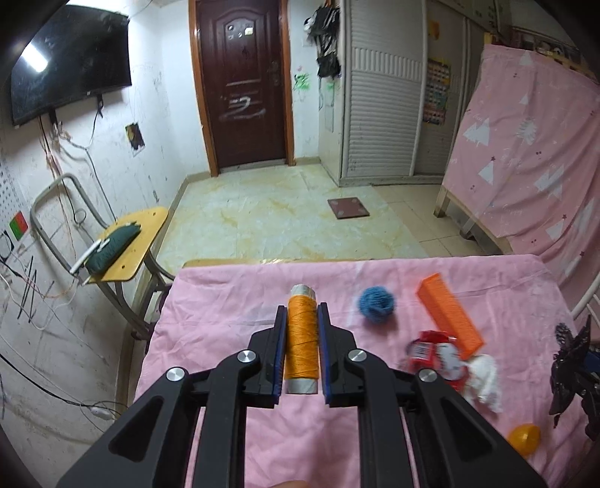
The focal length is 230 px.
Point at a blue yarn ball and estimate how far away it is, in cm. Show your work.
Position in the image: (376, 305)
Endpoints: (363, 317), (389, 291)
Size in pixels = √((389 - 363)² + (317 - 291)²) = 37 px
Actual size ≈ 3.2 cm
Distance = focal length · actual size / size in pixels = 230 · 3.2 / 37 = 19.9 cm
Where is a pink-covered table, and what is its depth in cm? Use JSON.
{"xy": [232, 295], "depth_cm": 22.5}
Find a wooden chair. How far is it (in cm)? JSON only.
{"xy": [140, 246], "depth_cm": 59.9}
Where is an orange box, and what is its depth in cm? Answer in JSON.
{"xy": [450, 314], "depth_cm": 17.6}
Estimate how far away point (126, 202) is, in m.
1.022
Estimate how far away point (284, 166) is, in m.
2.310
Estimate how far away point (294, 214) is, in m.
1.662
